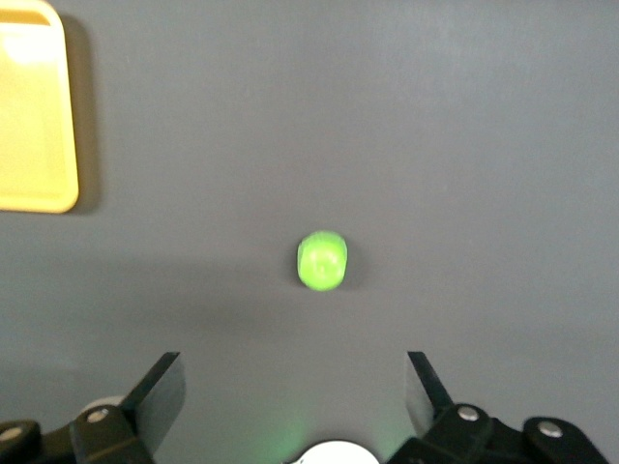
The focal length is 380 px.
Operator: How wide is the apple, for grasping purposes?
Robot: 67 mm.
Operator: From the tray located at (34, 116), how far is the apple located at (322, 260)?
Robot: 440 mm.
